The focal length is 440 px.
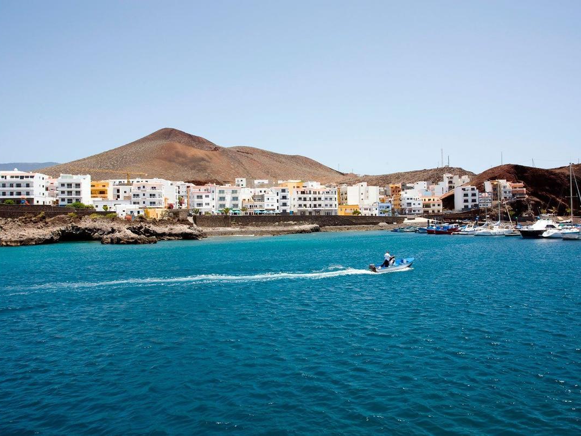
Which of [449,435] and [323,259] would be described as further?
[323,259]

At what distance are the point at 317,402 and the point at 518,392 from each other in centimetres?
630

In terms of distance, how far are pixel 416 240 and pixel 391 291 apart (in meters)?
49.4

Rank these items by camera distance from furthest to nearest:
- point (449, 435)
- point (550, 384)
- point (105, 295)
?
point (105, 295) → point (550, 384) → point (449, 435)

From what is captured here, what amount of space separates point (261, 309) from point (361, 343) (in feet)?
26.0

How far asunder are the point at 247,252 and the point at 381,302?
104 ft

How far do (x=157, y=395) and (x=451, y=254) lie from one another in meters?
45.5

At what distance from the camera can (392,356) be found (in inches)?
673

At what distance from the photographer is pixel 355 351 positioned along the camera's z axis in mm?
17815

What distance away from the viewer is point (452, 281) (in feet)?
110

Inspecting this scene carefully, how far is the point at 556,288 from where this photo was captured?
96.9 feet

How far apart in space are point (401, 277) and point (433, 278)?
252 centimetres

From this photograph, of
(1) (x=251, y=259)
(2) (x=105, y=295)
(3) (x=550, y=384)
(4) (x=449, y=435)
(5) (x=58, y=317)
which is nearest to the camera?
(4) (x=449, y=435)

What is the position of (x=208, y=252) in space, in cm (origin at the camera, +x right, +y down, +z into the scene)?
(-1060, 443, 5755)

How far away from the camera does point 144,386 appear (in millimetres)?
14955

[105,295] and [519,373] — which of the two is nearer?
[519,373]

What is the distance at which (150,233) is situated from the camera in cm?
7742

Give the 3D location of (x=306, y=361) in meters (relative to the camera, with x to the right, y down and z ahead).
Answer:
(0.60, 5.43, 16.83)

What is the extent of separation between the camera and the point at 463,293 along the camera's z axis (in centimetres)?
2881

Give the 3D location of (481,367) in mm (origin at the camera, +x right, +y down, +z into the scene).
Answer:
(6827, 5342, 15682)

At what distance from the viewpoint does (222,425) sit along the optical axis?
1215cm

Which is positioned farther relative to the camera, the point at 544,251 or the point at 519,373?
the point at 544,251

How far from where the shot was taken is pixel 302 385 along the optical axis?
578 inches
